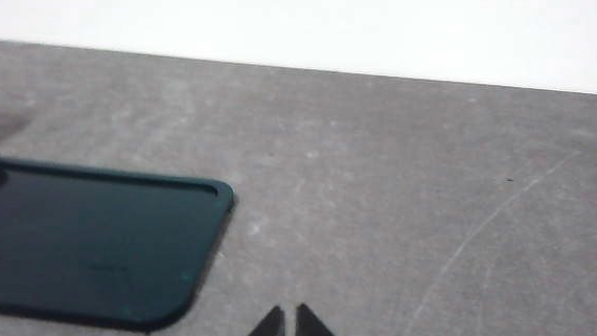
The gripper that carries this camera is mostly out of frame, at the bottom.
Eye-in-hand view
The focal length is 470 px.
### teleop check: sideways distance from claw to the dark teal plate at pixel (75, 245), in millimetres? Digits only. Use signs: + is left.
146

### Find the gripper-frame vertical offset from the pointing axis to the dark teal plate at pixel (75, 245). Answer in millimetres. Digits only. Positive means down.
70

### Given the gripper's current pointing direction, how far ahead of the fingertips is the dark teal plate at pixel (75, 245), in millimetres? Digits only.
190

